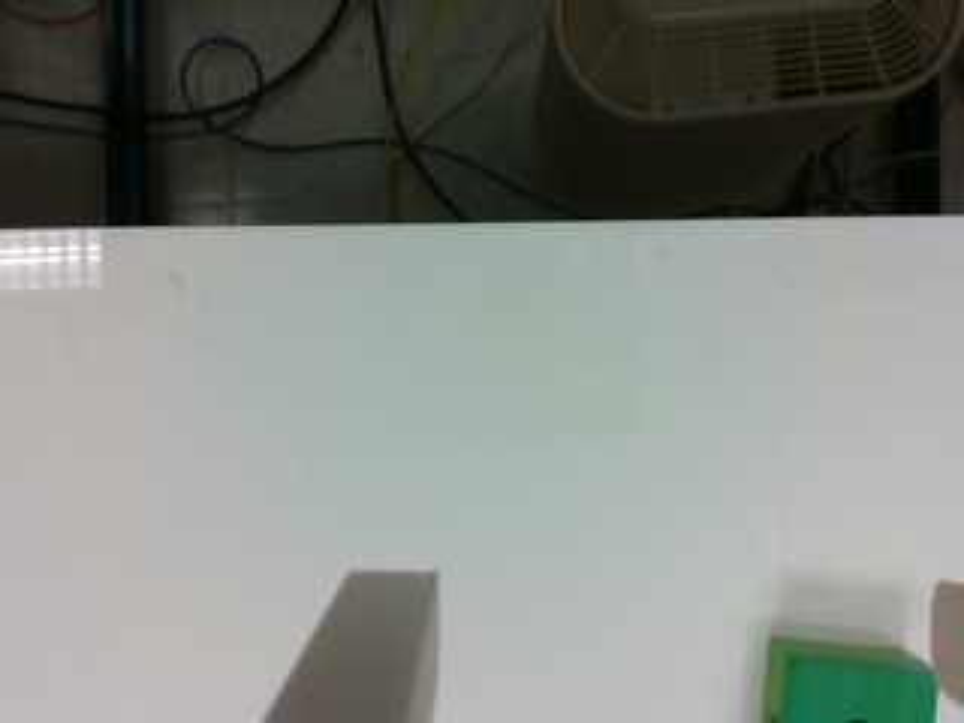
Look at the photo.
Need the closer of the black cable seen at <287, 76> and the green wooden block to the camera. the green wooden block
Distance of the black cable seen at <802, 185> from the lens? 124.8 cm
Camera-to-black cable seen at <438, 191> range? 123.2 cm
